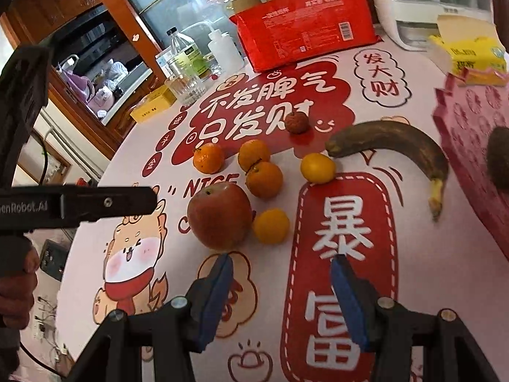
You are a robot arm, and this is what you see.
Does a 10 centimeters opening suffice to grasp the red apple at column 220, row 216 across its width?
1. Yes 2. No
1
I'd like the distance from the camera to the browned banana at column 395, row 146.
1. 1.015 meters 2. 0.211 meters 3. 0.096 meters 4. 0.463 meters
2
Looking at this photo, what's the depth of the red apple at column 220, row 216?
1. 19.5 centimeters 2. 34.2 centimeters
1
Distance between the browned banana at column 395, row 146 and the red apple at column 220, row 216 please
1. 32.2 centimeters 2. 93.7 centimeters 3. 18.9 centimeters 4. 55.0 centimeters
3
